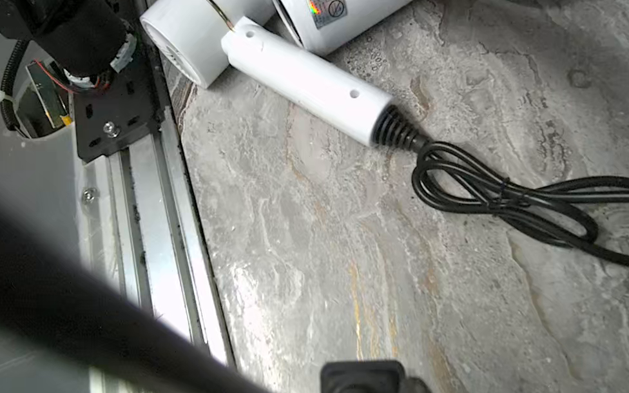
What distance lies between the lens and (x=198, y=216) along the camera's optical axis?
30.1 centimetres

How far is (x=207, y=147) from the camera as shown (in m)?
0.317

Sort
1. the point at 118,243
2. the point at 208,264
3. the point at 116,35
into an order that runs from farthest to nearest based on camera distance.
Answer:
the point at 116,35
the point at 118,243
the point at 208,264

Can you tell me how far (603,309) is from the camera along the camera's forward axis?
0.690 ft

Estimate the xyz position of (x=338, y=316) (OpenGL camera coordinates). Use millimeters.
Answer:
(12, -60, -243)

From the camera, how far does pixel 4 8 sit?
0.279 meters

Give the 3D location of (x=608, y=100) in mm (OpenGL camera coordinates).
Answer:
(167, 52, -248)

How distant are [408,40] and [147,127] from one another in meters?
0.206

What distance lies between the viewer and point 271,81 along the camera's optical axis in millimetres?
286

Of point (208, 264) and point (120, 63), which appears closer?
point (208, 264)

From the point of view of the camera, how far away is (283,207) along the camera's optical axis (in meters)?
0.278

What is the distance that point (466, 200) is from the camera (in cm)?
24.1

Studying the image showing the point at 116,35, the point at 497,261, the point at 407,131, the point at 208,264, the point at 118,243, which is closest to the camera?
the point at 497,261

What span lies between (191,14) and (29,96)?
19.1 cm

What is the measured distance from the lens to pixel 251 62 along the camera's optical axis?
0.951 ft

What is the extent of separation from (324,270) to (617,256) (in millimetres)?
145

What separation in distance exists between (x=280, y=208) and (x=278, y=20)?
0.150 metres

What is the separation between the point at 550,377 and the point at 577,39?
0.616ft

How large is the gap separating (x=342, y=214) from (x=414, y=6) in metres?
0.159

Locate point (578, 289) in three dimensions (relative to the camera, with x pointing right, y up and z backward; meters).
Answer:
(0.127, -0.041, -0.216)

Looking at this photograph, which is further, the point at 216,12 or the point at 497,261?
the point at 216,12

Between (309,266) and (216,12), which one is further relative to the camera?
(216,12)

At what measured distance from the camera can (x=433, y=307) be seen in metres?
0.231
